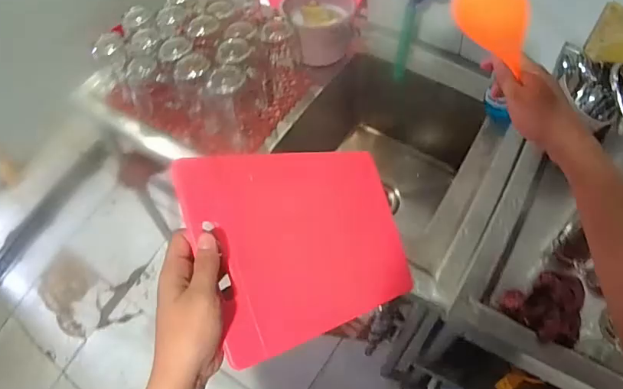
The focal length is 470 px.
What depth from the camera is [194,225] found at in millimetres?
426

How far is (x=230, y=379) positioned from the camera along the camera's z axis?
5.219 ft

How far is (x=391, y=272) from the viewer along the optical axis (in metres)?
0.61

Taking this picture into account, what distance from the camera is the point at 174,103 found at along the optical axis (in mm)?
960

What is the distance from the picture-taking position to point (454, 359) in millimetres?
1002

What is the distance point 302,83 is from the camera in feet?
3.48

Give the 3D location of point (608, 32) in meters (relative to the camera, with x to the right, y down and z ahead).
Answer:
(0.571, -0.319, 0.743)

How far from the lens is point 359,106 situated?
126.9 cm

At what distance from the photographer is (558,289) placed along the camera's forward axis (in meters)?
0.71

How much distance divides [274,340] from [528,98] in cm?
34.1

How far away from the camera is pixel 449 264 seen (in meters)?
0.78

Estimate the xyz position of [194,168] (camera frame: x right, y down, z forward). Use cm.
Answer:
(-11.1, -2.4, 43.7)

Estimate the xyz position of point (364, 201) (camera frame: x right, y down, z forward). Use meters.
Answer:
(0.068, 0.009, 0.607)
